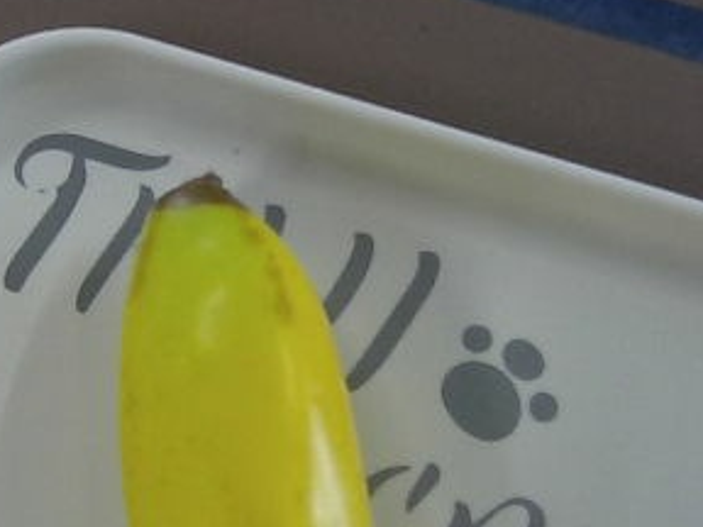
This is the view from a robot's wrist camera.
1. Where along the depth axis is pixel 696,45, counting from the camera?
approximately 21 centimeters
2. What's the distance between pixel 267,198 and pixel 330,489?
approximately 6 centimeters
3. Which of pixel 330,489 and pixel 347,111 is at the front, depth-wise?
pixel 330,489
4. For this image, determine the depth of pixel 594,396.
approximately 20 centimeters
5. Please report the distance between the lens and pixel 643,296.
approximately 20 centimeters
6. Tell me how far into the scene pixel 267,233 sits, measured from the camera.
approximately 18 centimeters
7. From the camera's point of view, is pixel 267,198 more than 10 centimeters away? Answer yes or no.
yes
